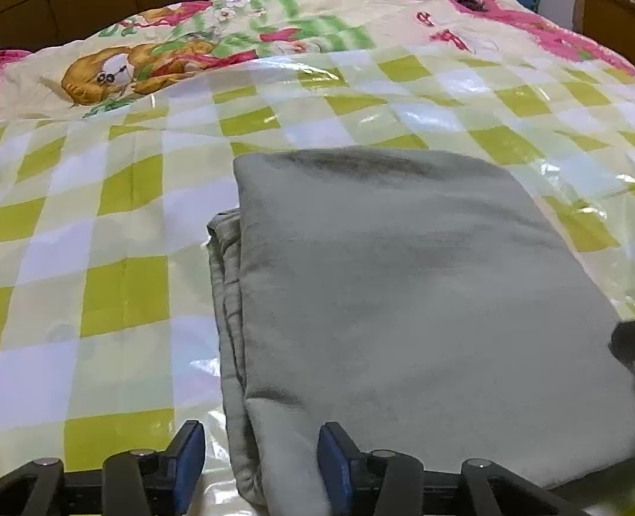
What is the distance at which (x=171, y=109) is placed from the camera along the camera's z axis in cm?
49.7

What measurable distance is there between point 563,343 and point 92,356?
236 mm

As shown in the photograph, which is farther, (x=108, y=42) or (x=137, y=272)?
(x=108, y=42)

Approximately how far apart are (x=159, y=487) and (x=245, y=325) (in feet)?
0.321

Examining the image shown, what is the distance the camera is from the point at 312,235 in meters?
0.205

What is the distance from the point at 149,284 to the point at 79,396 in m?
0.082

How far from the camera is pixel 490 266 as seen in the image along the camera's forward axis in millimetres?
217

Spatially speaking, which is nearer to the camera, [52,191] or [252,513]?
[252,513]

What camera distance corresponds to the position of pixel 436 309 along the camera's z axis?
0.628ft

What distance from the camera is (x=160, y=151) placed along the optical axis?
34.5 centimetres

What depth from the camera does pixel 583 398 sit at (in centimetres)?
14.6

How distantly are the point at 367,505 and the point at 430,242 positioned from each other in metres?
0.150

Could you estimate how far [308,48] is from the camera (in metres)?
0.582

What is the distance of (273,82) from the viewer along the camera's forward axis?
53.3 cm

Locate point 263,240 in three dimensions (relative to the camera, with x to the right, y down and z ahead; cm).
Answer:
(-2.5, -0.8, 20.3)

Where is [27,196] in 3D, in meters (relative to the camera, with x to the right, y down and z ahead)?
(-0.257, -0.065, 0.333)

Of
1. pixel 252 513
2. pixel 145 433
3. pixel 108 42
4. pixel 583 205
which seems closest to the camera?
pixel 252 513

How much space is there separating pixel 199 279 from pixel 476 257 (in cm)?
15.5

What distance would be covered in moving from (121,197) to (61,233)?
0.177 ft

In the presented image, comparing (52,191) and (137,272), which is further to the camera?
(52,191)

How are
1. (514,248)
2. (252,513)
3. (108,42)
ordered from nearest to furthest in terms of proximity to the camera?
(252,513), (514,248), (108,42)

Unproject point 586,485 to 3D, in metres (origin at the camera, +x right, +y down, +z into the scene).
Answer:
(0.112, 0.084, 0.135)

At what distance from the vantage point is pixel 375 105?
16.83 inches
